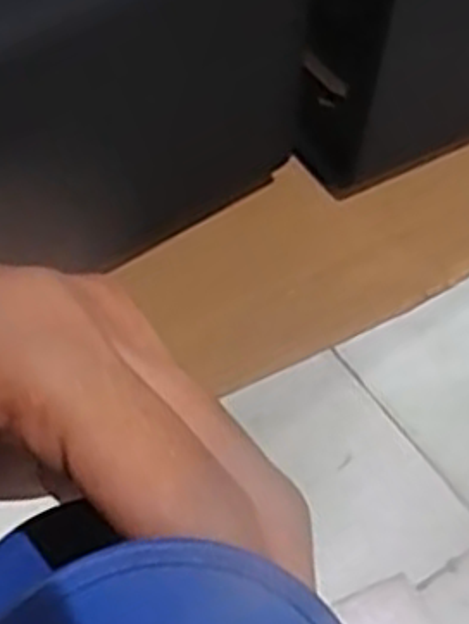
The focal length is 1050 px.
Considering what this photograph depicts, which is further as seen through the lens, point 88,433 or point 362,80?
point 362,80

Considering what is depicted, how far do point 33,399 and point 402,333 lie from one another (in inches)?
26.04

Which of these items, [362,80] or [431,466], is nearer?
[431,466]

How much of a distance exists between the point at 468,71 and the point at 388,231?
5.63 inches

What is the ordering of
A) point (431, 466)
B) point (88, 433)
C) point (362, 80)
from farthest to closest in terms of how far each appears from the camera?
point (362, 80), point (431, 466), point (88, 433)

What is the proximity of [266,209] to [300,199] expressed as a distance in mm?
30

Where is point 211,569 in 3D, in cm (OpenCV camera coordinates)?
(-0.3, 3.7, 15.3)

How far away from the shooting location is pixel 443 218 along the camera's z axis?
34.12 inches

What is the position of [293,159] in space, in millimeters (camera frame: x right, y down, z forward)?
(49, -125, 859)

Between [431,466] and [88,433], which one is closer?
[88,433]

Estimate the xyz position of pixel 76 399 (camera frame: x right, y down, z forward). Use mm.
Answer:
(-24, 13, 162)

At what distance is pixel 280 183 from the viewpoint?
0.86 metres

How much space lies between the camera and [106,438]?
162 mm

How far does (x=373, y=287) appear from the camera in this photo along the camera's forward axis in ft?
2.70

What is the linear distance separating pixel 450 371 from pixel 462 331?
3.8cm

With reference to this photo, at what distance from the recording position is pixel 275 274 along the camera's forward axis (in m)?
0.82

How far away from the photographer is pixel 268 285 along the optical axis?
80.9 cm

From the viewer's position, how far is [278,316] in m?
0.79

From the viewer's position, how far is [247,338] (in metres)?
0.78

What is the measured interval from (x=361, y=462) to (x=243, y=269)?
18.0 cm

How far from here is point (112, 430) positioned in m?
0.16

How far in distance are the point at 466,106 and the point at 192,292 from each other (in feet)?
0.93

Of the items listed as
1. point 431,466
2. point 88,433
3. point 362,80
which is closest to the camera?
point 88,433
